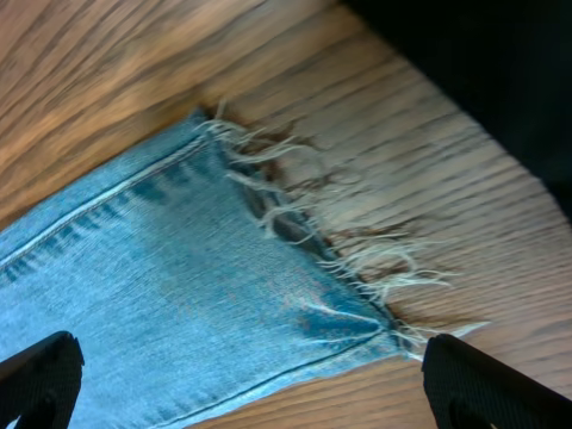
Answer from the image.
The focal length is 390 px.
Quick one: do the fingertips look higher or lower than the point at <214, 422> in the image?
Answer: Higher.
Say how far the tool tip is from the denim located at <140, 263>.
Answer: 0.084 m.
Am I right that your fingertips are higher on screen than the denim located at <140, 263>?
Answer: No.
